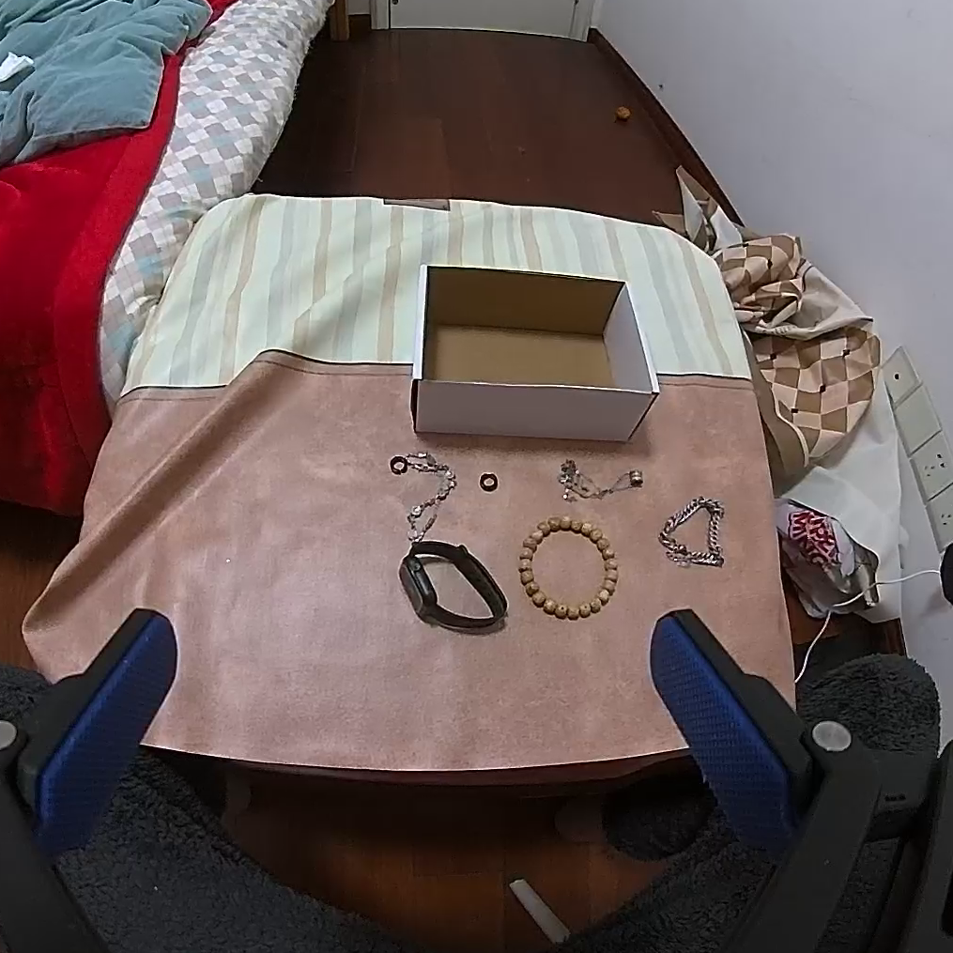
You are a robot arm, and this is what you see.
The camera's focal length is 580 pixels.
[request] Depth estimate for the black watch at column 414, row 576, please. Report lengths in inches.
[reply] roughly 14.9in
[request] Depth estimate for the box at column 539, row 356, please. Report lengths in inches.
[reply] roughly 19.4in
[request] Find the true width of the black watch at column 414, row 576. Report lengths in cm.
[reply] roughly 7.4cm
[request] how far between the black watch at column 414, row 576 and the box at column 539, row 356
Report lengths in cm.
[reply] roughly 23.0cm
